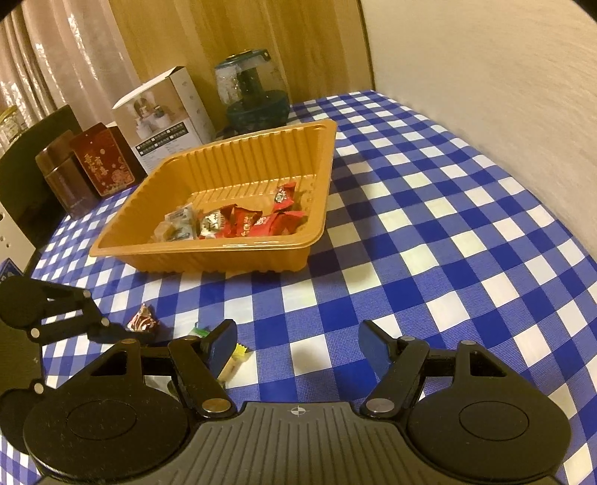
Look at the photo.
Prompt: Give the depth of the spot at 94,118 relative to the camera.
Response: 1.106 metres.

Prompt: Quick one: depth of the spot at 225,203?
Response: 0.367 metres.

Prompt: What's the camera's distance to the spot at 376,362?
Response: 0.106 metres.

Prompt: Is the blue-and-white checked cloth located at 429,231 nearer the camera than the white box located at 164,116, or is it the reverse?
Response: The blue-and-white checked cloth.

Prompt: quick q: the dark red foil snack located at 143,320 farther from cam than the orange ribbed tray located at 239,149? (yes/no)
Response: No.

